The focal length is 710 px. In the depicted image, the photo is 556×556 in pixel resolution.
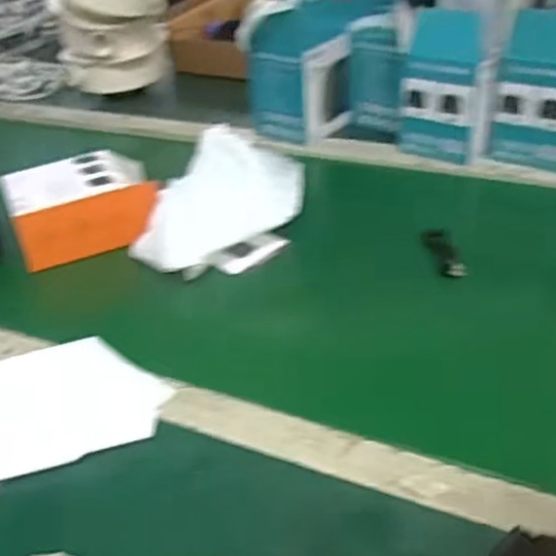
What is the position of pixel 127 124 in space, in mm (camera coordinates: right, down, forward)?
(-226, -229, 1071)

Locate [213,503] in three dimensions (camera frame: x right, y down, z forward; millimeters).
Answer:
(-40, 139, 434)

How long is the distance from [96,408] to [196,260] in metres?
0.190

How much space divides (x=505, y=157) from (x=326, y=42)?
0.798 feet

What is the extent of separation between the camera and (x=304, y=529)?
41.4 cm

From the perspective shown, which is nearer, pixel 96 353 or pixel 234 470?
pixel 234 470

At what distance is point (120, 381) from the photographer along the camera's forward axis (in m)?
0.523

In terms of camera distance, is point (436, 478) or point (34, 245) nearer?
point (436, 478)

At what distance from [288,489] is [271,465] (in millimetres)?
23

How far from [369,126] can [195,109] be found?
16.52 inches

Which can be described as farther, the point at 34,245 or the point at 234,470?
the point at 34,245

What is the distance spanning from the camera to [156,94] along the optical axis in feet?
3.690

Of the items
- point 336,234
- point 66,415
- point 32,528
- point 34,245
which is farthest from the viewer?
point 336,234

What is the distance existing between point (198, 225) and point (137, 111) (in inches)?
19.72

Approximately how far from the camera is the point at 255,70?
845 mm

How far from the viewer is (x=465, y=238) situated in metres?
0.813

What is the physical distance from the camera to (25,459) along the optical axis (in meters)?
0.459

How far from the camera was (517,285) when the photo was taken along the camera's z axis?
0.803m

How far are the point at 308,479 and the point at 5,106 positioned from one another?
0.858 metres

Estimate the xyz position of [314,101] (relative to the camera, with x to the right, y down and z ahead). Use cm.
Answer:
(4.1, -20.5, 85.3)

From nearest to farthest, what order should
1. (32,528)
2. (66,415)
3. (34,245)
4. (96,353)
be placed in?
(32,528) < (66,415) < (96,353) < (34,245)

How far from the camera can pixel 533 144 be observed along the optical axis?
79.2 cm

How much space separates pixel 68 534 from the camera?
0.413m
